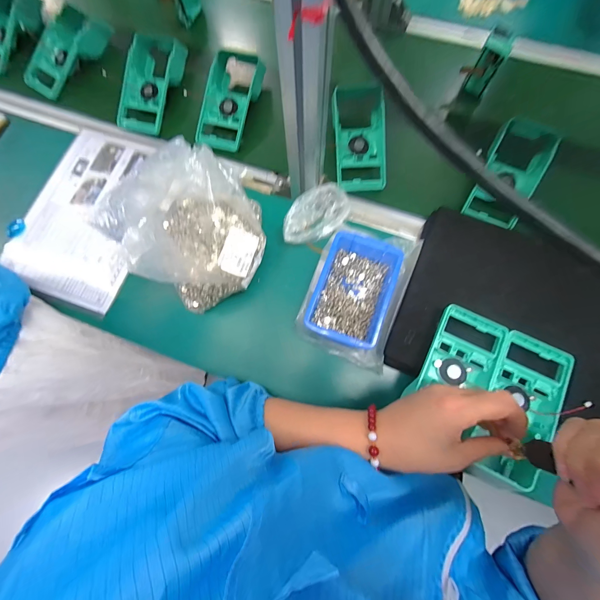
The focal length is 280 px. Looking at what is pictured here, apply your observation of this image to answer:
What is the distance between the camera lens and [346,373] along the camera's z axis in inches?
21.39

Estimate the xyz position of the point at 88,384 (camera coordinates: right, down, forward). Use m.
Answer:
(-0.342, 0.136, 0.449)

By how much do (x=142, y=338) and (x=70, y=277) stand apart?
148 millimetres

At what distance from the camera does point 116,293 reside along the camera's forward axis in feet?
1.43

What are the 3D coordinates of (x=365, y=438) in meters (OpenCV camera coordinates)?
(0.064, 0.135, 0.270)

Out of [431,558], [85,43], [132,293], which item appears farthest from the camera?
[85,43]

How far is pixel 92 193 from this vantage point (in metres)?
0.48

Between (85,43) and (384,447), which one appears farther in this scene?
(85,43)

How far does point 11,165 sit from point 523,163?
3.004 feet

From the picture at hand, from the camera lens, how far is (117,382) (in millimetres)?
503

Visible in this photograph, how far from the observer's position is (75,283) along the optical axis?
17.46 inches

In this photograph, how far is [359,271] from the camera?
420 millimetres

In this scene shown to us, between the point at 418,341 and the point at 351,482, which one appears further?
the point at 418,341

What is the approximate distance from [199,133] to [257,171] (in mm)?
130

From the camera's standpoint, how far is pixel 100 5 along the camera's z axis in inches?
40.22

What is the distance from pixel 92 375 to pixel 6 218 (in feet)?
1.08

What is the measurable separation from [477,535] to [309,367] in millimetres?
347

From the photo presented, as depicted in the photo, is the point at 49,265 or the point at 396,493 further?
the point at 49,265

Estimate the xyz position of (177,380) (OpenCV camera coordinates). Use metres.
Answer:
(-0.282, 0.187, 0.641)

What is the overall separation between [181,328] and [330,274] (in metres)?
0.29

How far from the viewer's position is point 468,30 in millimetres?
502

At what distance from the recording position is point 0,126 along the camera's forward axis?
51.4cm

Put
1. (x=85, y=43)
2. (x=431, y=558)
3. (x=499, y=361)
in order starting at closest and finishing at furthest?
(x=431, y=558), (x=499, y=361), (x=85, y=43)
